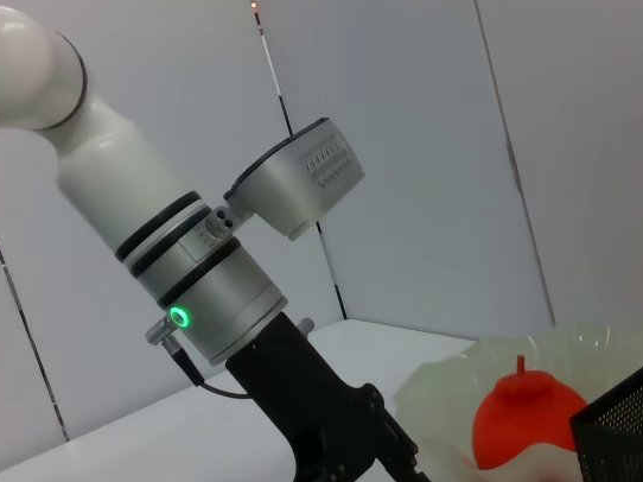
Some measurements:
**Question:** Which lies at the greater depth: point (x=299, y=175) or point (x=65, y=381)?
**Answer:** Point (x=65, y=381)

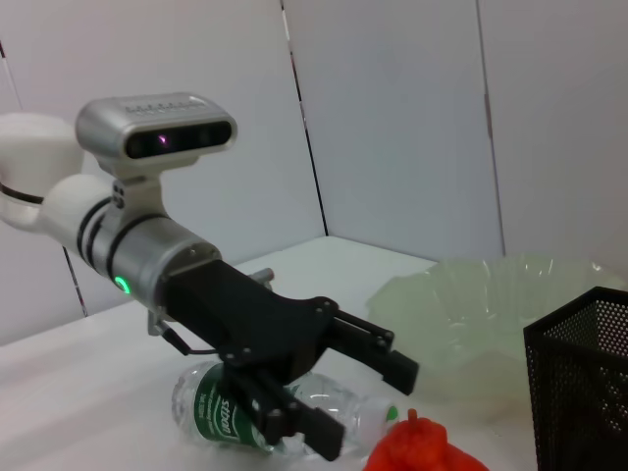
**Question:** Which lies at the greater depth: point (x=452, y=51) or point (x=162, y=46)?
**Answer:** Point (x=162, y=46)

